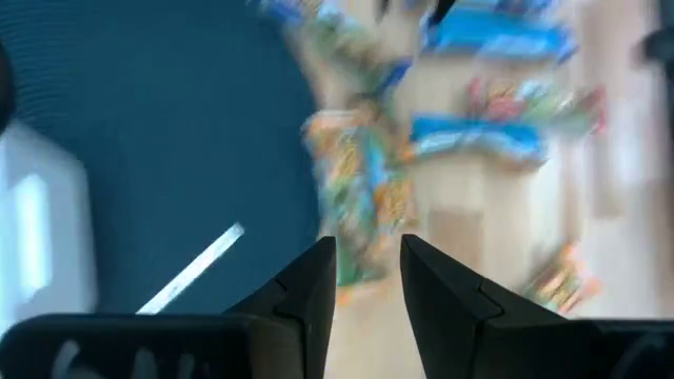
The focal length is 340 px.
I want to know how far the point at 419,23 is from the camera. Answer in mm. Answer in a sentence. The point at 419,23 sits about 294 mm away.
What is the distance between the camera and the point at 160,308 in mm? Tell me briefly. 227 mm from the camera.
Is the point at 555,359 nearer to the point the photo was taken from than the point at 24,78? yes
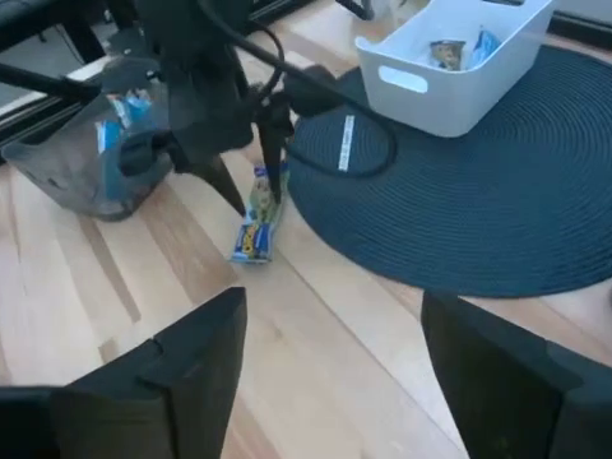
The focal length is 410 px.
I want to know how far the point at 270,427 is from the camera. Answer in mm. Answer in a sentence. The point at 270,427 sits about 290 mm away.
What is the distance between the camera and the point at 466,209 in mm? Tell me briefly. 377 mm from the camera.
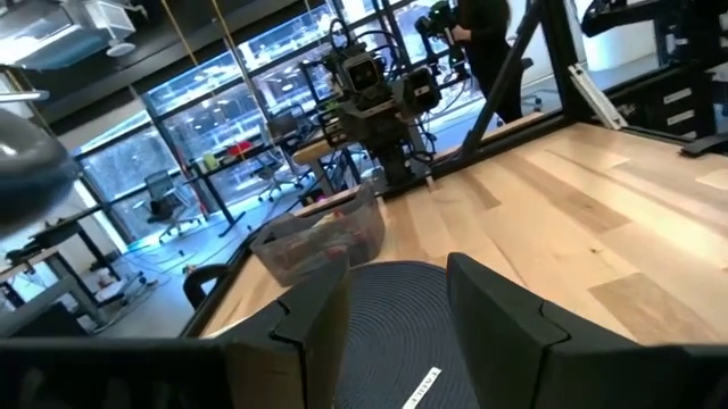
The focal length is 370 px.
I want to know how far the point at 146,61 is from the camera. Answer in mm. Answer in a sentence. The point at 146,61 sits about 4367 mm away.
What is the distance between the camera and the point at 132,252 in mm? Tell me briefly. 4643 mm from the camera.
